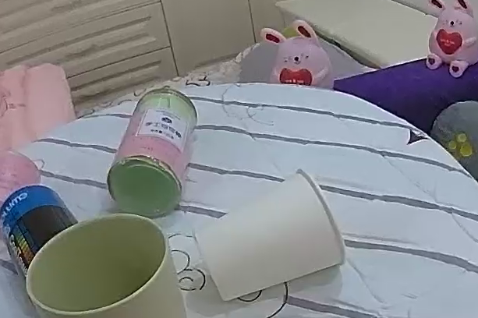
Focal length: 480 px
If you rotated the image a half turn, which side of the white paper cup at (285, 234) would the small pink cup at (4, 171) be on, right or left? Right
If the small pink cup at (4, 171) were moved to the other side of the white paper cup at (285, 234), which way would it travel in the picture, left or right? Right
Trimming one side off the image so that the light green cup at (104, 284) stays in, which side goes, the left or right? Right
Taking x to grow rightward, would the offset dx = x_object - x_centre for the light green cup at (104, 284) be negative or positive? Negative
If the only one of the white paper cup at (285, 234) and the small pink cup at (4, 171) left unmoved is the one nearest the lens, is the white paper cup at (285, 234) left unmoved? Yes
